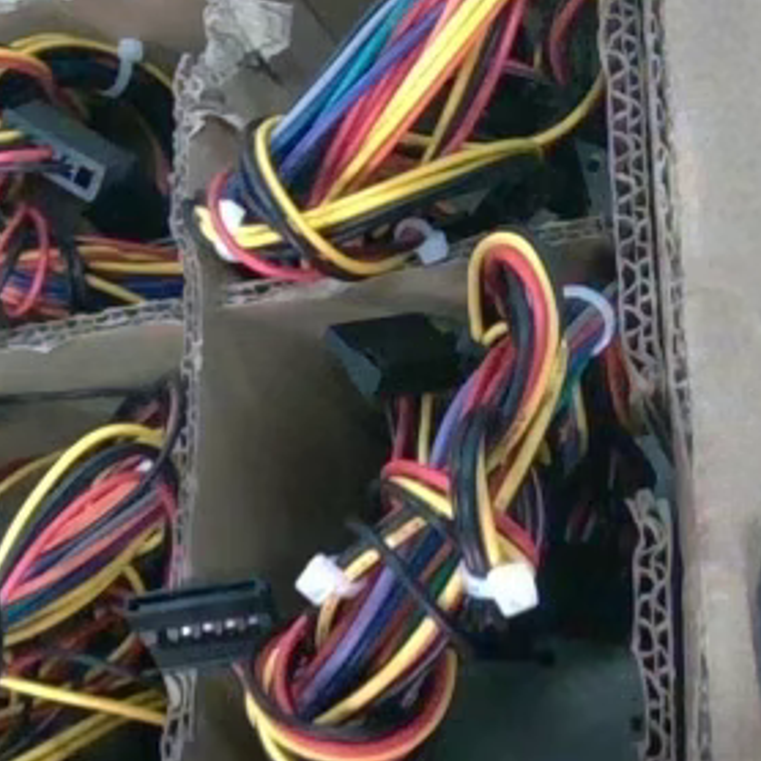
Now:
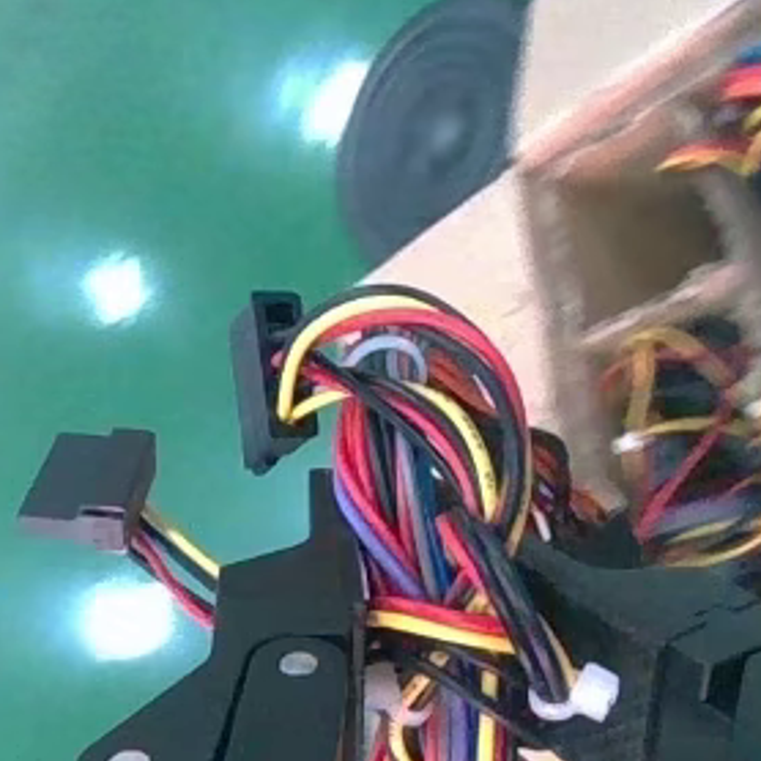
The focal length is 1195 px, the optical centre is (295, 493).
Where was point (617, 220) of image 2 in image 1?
out of view
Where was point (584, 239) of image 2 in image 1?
out of view
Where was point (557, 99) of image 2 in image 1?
out of view
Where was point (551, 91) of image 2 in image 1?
out of view
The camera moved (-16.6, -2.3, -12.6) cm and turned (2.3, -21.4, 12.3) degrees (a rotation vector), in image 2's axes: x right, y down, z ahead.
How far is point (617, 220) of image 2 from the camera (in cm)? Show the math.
Same point in image 1: out of view, so can't triangulate
Depth by eye ≈ 52.0 cm
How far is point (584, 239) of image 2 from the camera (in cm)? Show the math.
Same point in image 1: out of view, so can't triangulate
Depth by eye ≈ 50.7 cm
